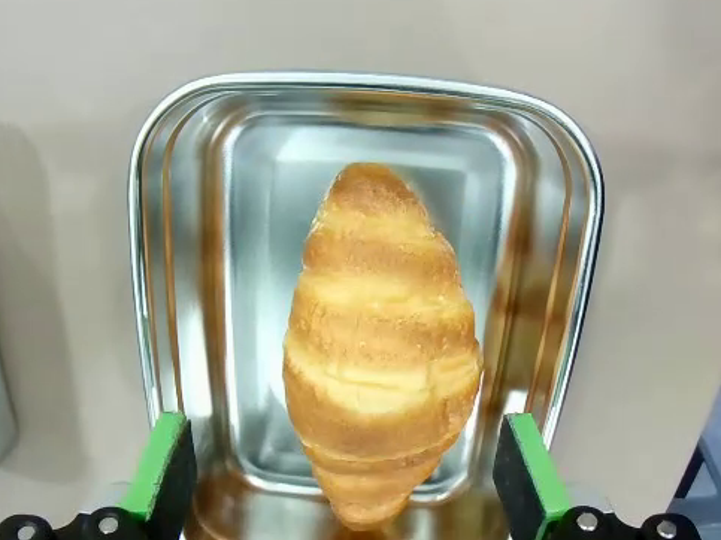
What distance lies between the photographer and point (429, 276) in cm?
16.2

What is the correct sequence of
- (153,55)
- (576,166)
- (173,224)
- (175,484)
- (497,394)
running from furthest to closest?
1. (497,394)
2. (153,55)
3. (173,224)
4. (576,166)
5. (175,484)

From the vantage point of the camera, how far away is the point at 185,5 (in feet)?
0.560

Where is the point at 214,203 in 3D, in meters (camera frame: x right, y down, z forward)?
(-0.050, -0.023, 0.181)

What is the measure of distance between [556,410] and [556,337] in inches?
0.92

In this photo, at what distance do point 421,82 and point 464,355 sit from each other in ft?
0.282

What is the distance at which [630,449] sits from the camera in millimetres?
222

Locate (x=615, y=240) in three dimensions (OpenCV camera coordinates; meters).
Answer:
(0.098, -0.011, 0.191)

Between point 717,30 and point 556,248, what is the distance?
117 mm

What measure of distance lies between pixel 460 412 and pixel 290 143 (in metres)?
0.108

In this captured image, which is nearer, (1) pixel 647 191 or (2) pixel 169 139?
(2) pixel 169 139

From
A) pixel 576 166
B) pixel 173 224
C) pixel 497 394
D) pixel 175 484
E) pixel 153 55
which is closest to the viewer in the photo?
pixel 175 484

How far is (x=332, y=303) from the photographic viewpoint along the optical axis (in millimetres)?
161

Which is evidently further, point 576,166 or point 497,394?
point 497,394

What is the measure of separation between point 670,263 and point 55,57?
10.16 inches

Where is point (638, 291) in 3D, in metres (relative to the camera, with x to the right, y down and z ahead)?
(0.112, 0.008, 0.197)

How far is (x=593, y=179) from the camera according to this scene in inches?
5.14

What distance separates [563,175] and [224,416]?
157mm

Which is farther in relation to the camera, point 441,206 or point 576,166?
point 441,206

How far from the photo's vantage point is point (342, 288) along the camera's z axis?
160 mm

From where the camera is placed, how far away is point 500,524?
18.5 centimetres

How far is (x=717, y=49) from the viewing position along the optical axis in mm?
164

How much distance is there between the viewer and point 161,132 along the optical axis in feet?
0.443
